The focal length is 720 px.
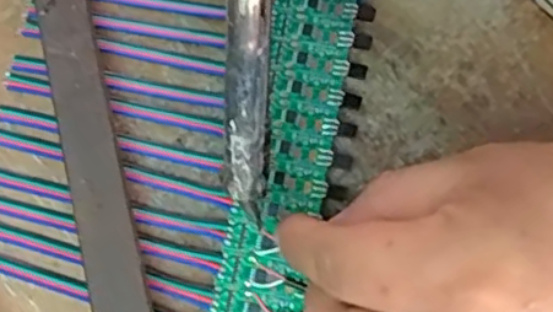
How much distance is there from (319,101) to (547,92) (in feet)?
0.304

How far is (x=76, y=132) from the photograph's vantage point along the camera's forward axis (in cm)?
25.4

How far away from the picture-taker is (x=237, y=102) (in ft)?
0.732

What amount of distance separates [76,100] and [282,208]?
3.37 inches

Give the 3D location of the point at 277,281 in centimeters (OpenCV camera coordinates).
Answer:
(0.0, 4.4, 26.5)

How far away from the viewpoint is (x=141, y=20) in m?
0.280

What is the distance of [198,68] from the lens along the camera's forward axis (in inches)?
11.01

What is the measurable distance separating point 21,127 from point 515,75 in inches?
7.72

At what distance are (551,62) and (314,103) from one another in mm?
100

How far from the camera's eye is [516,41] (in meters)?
0.300

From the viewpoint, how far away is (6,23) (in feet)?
0.894

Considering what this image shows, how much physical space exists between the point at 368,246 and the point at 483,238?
0.030 metres

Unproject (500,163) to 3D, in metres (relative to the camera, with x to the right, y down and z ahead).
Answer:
(0.064, 0.002, 0.217)

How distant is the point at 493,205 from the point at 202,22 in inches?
5.37

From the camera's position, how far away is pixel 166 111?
276mm

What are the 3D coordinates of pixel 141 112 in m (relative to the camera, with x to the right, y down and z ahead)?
(-0.053, -0.017, 0.275)

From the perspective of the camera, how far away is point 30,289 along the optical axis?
26.0 cm

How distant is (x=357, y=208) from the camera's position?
23.8cm
